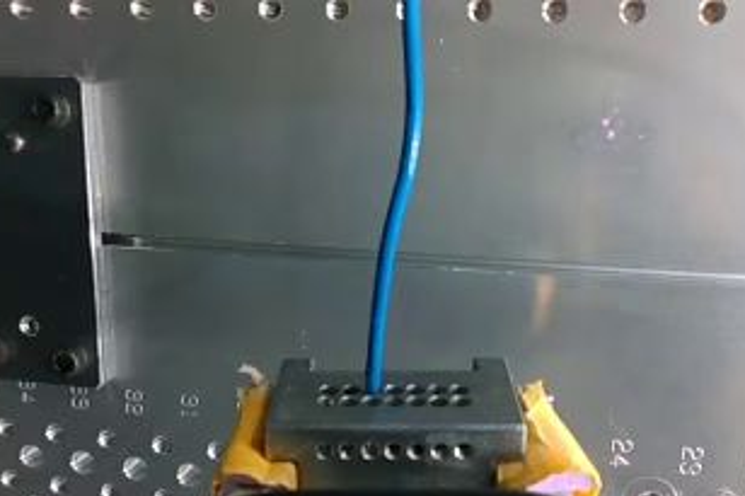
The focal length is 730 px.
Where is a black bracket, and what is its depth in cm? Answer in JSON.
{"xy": [22, 204], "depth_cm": 23.5}
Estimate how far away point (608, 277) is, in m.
0.210
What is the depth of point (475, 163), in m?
0.209
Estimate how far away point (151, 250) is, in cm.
23.4
